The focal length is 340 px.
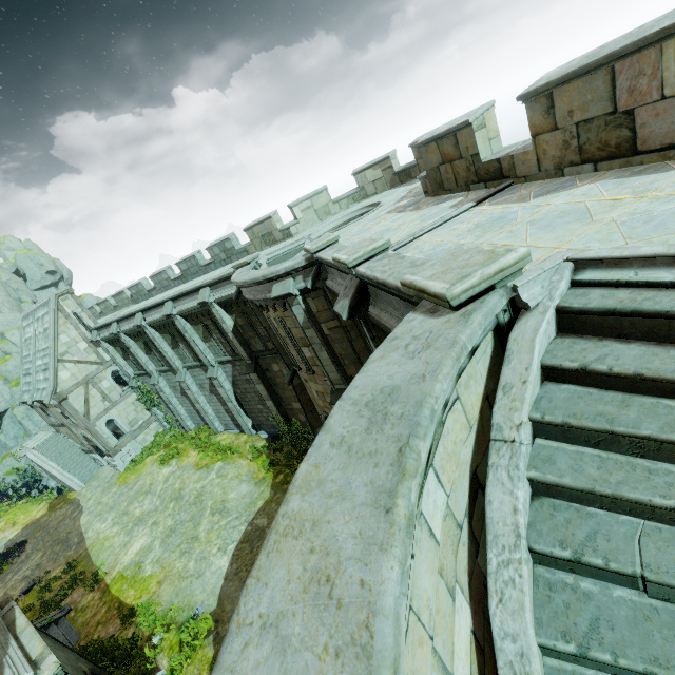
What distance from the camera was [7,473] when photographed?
109 feet

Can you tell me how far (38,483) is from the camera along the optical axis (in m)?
31.9

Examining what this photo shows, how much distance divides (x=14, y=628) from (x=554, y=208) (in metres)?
16.5

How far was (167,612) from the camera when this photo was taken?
1362cm

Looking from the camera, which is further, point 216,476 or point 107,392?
point 107,392

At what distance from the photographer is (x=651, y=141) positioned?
4.40 m

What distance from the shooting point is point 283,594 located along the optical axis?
1.61m

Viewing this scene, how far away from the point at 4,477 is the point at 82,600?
2590cm

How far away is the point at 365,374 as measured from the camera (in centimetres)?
294

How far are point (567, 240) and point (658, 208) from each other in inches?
32.5

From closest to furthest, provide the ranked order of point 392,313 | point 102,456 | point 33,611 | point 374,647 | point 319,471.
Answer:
1. point 374,647
2. point 319,471
3. point 392,313
4. point 33,611
5. point 102,456

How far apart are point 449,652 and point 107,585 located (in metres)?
21.6

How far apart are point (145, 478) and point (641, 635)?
2799 centimetres

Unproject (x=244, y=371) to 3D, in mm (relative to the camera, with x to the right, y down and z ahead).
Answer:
(-5190, 1906, 18766)

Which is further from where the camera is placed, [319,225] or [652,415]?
[319,225]

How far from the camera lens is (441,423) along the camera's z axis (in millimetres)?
2699

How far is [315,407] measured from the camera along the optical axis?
15.7 m

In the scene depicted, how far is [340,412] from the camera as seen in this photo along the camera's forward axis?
2637mm

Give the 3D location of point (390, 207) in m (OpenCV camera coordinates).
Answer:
(1.82, -4.46, 11.55)

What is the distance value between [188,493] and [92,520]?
8.65m

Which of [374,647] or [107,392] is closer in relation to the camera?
[374,647]

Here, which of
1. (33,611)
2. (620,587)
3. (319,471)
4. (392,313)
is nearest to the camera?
(319,471)

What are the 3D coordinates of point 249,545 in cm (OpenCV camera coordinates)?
(-391, 925, 1499)
